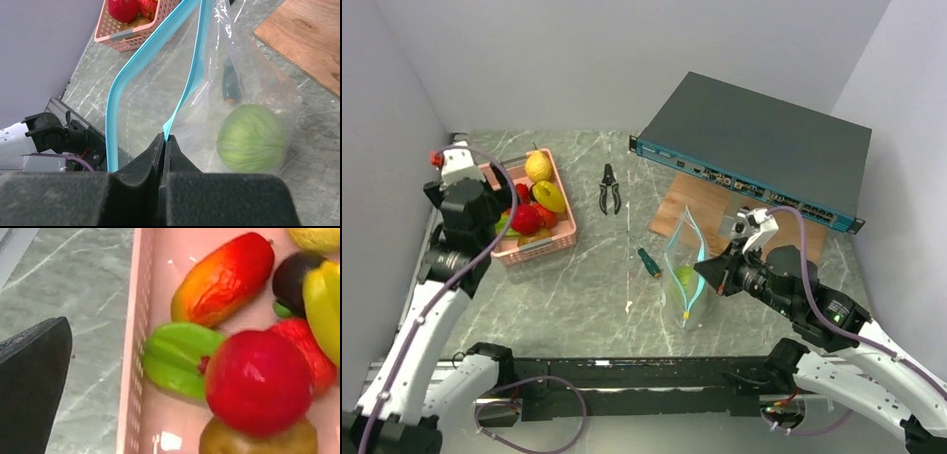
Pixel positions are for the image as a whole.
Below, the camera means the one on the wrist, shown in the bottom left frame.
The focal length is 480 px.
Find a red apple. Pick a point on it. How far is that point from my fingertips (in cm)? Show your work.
Where the fingertips would meet: at (207, 330), depth ≈ 14.9 cm
Red apple: at (257, 382), depth ≈ 31.0 cm
Ahead = object depth − fingertip depth = 31.0 − 14.9 = 16.1 cm
Right of the fingertips ≈ 2.6 cm
Down from the fingertips ≈ 5.3 cm
Distance = √(ahead² + right² + down²) = √(16.1² + 2.6² + 5.3²) = 17.1 cm
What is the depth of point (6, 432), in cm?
10.6
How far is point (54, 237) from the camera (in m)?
0.47
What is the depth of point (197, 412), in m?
0.41
